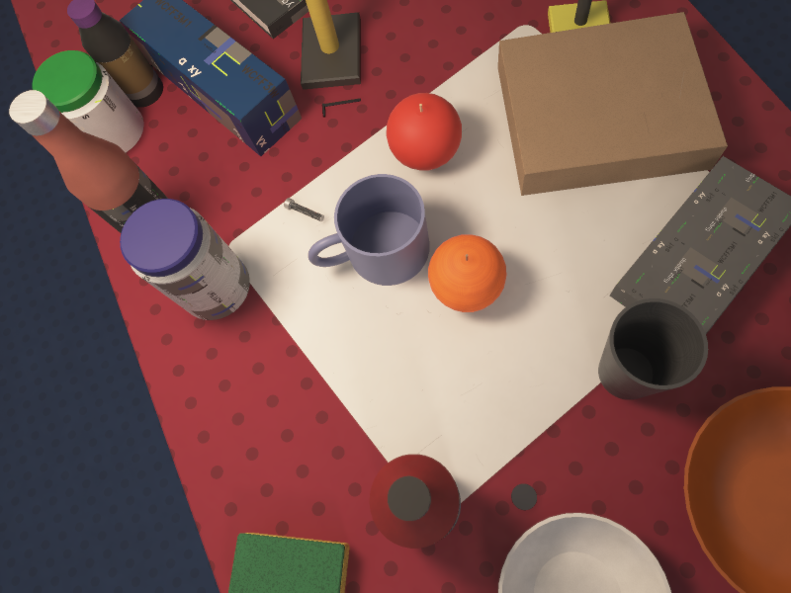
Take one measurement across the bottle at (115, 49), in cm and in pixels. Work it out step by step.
Physical span ~ 4.4 cm
Edge pixels: (99, 63), (130, 37)
Span in pixels = sqrt((130 - 99)**2 + (63 - 37)**2) = 40 px
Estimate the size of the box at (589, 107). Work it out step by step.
Physical span ~ 20.0 cm
Edge pixels: (508, 120), (708, 89)
Span in pixels = sqrt((708 - 508)**2 + (120 - 89)**2) = 202 px
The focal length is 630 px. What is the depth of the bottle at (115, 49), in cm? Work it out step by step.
Distance from the camera = focal length * physical span / span in pixels = 630 * 4.4 / 40 = 69.3 cm
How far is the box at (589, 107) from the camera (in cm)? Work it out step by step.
Distance from the camera = focal length * physical span / span in pixels = 630 * 20.0 / 202 = 62.4 cm
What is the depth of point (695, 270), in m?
0.583
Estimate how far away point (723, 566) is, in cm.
49.8
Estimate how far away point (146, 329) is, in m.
0.663
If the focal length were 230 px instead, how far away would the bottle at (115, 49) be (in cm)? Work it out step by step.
Distance from the camera = focal length * physical span / span in pixels = 230 * 4.4 / 40 = 25.3 cm
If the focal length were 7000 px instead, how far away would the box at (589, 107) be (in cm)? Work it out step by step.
Distance from the camera = focal length * physical span / span in pixels = 7000 * 20.0 / 202 = 693.1 cm
